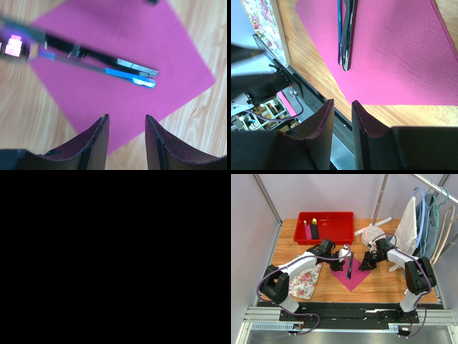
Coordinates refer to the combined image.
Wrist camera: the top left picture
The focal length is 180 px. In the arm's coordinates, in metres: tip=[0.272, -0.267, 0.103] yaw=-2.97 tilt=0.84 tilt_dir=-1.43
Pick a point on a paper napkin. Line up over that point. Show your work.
Paper napkin: at (123, 35)
Where the gripper would land: (125, 109)
Error right in the picture ≈ -0.004 m
Error up in the picture ≈ 0.099 m
Picture right, in the arm's axes = (cos(yaw), sin(yaw)) = (cos(-2.97), sin(-2.97)) = (-0.985, -0.171)
Picture up, in the arm's axes = (-sin(yaw), cos(yaw)) = (0.171, -0.985)
Move = error right · picture right + error up · picture up = -0.004 · (-0.985, -0.171) + 0.099 · (0.171, -0.985) = (0.021, -0.097) m
Target = tip + move = (0.272, -0.267) + (0.021, -0.097) = (0.293, -0.364) m
Distance to move = √(0.021² + (-0.097)²) = 0.099 m
Lined up already (within 0.02 m)? 0.099 ≥ 0.02, so no
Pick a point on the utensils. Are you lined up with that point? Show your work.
Utensils: at (87, 65)
Where the gripper would land: (125, 109)
Error right in the picture ≈ -0.052 m
Error up in the picture ≈ 0.059 m
Picture right, in the arm's axes = (cos(yaw), sin(yaw)) = (cos(-2.97), sin(-2.97)) = (-0.985, -0.171)
Picture up, in the arm's axes = (-sin(yaw), cos(yaw)) = (0.171, -0.985)
Move = error right · picture right + error up · picture up = -0.052 · (-0.985, -0.171) + 0.059 · (0.171, -0.985) = (0.061, -0.049) m
Target = tip + move = (0.272, -0.267) + (0.061, -0.049) = (0.333, -0.316) m
Distance to move = √(0.061² + (-0.049)²) = 0.078 m
Lined up (within 0.02 m)? 0.078 ≥ 0.02, so no
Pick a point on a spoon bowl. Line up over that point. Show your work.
Spoon bowl: at (8, 44)
Where the gripper would land: (125, 109)
Error right in the picture ≈ -0.136 m
Error up in the picture ≈ 0.076 m
Picture right, in the arm's axes = (cos(yaw), sin(yaw)) = (cos(-2.97), sin(-2.97)) = (-0.985, -0.171)
Picture up, in the arm's axes = (-sin(yaw), cos(yaw)) = (0.171, -0.985)
Move = error right · picture right + error up · picture up = -0.136 · (-0.985, -0.171) + 0.076 · (0.171, -0.985) = (0.147, -0.052) m
Target = tip + move = (0.272, -0.267) + (0.147, -0.052) = (0.419, -0.319) m
Distance to move = √(0.147² + (-0.052)²) = 0.156 m
Lined up already (within 0.02 m)? 0.156 ≥ 0.02, so no
